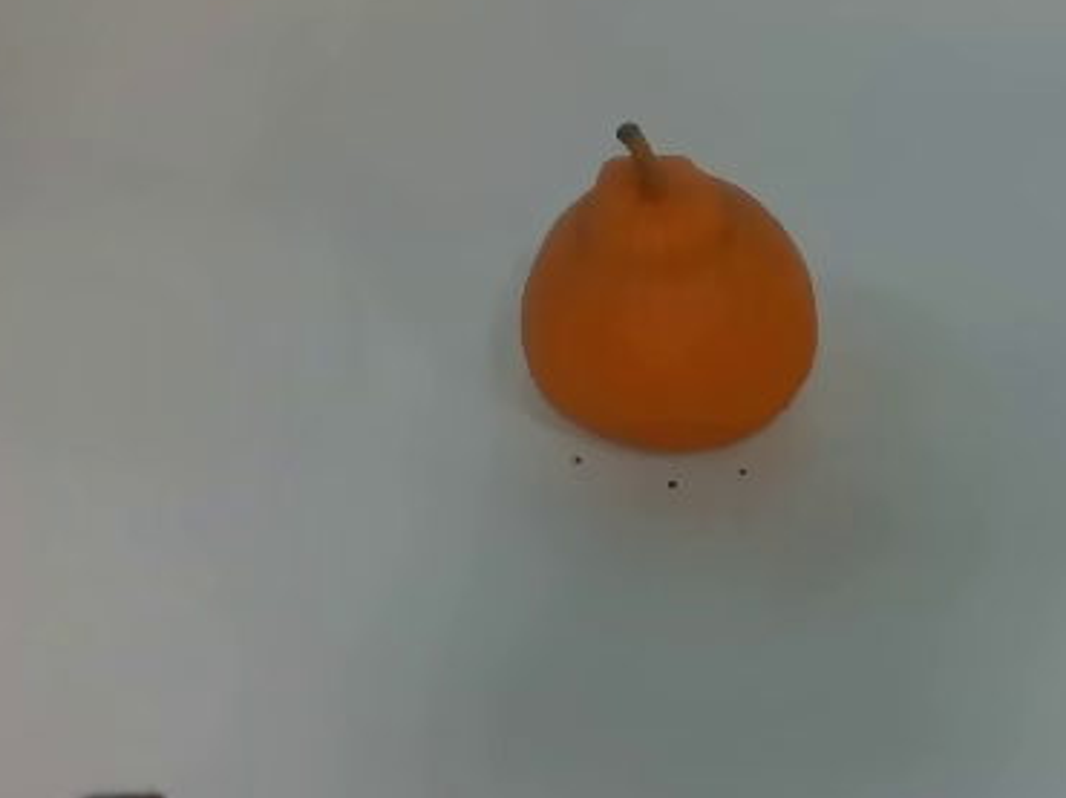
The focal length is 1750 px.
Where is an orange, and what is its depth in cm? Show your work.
Position in the image: (669, 306)
Endpoints: (545, 242), (800, 389)
Apparent size = √((800 − 545)² + (389 − 242)²) = 294 px
True size ≈ 8.1 cm
Depth = focal length × true size / apparent size = 1750 × 8.1 / 294 = 48.2 cm
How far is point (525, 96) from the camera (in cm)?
61.2
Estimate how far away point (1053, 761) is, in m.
0.44
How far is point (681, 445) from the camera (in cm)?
48.7
